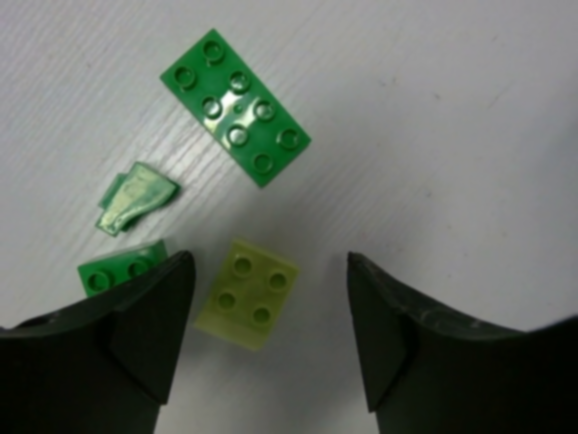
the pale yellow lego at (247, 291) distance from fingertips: 17 millimetres.
